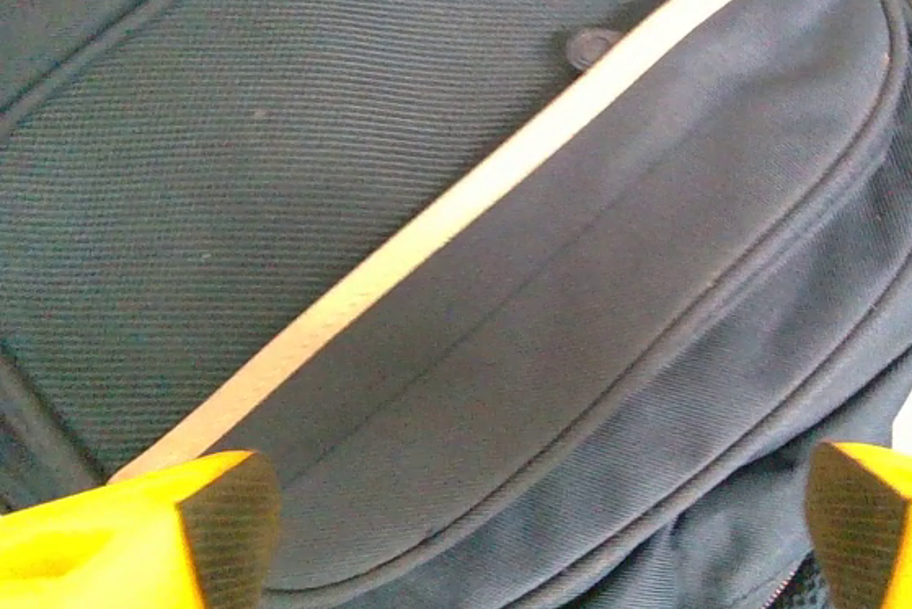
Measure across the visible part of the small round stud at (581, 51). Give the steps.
True span ≈ 1.4 cm
Edge pixels: (568, 63), (606, 29)
Apparent span = √((606 - 568)² + (63 - 29)²) = 51 px
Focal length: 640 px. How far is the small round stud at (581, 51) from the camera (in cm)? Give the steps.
Distance from the camera = focal length · true span / apparent span = 640 · 1.4 / 51 = 17.6 cm
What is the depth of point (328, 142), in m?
0.16
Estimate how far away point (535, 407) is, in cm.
14.4
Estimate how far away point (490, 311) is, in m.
0.15
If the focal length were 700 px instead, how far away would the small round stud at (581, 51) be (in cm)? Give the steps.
Distance from the camera = focal length · true span / apparent span = 700 · 1.4 / 51 = 19.2 cm
